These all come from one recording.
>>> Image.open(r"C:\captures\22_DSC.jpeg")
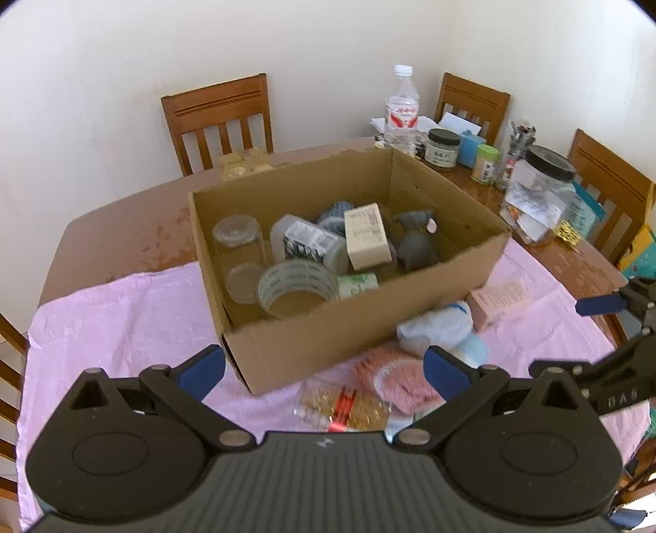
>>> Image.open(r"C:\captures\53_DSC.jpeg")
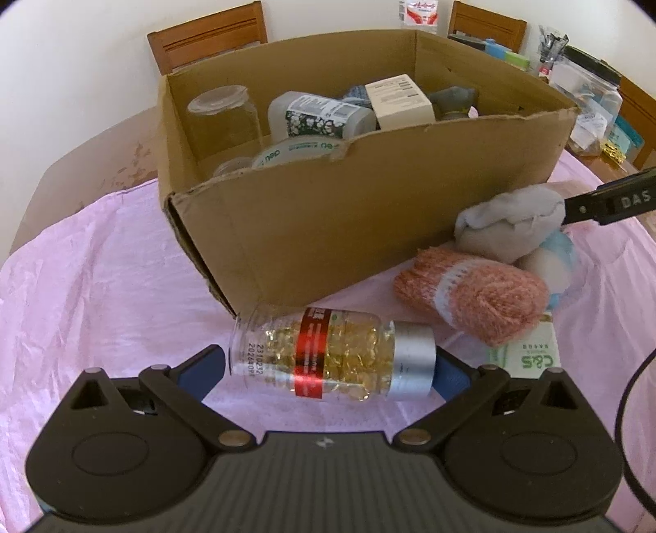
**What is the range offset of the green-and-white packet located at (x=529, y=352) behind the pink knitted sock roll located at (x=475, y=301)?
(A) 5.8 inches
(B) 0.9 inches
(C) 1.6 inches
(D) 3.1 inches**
B

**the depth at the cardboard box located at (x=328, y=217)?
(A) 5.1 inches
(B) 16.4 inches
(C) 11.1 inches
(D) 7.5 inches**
A

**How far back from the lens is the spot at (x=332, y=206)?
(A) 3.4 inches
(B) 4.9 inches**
B

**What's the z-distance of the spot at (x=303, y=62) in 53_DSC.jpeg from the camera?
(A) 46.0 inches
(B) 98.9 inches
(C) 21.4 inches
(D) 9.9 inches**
D

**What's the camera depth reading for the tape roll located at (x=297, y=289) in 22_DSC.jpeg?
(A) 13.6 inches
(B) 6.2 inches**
A

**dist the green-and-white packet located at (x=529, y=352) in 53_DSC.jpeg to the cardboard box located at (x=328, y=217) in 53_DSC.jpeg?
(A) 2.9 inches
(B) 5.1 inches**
B

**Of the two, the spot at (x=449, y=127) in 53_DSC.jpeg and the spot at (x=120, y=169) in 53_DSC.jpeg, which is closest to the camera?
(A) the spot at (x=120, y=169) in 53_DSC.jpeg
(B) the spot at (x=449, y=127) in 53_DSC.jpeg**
B

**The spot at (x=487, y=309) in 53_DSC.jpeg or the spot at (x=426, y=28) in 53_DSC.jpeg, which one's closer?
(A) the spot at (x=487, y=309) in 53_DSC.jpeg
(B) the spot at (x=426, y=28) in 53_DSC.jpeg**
A

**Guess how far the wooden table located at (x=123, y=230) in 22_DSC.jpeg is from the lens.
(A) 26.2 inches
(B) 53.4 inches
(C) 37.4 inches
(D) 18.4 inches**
D

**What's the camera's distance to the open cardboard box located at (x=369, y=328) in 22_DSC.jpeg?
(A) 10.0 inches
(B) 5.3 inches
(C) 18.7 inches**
A

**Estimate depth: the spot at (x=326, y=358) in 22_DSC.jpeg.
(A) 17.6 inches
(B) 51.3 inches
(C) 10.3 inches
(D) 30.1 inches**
C

